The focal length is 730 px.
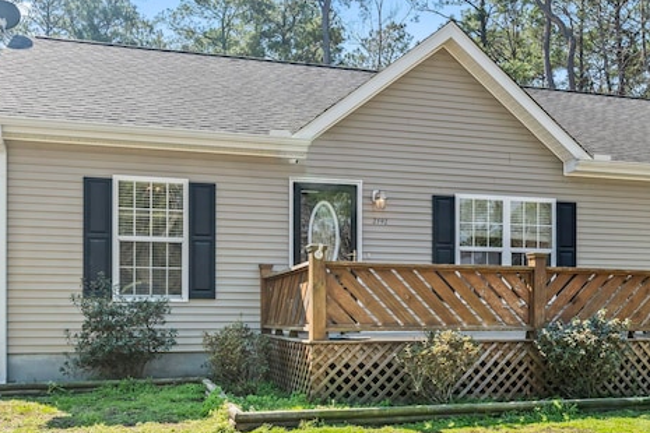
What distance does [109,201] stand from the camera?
8.96 meters

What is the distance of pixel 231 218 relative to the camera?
9.42 meters

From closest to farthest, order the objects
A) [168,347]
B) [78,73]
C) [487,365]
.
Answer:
[487,365]
[168,347]
[78,73]

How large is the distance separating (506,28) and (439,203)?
21.3 m

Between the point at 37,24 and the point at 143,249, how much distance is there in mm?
23506

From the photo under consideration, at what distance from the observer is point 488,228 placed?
10.3 m

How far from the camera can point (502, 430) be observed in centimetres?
618

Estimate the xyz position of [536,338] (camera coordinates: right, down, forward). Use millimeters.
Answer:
(2254, 1306, 7693)

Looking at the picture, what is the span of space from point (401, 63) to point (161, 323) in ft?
15.0

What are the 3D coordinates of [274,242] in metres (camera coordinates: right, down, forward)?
(-0.65, 0.34, 9.57)

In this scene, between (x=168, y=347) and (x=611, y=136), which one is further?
(x=611, y=136)

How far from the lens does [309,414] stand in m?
6.22

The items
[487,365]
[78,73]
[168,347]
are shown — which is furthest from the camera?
[78,73]

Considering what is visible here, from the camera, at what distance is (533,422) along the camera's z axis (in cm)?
652

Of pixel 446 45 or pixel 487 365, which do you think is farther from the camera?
pixel 446 45

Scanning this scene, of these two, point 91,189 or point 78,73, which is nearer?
point 91,189

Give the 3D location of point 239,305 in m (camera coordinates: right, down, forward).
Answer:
(-1.09, 1.14, 9.41)

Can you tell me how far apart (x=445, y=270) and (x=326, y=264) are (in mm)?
1329

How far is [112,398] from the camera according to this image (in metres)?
7.56

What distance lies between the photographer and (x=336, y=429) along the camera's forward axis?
6020 millimetres

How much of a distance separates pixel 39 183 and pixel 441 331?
4.98 m

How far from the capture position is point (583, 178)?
421 inches

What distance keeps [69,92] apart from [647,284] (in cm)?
751
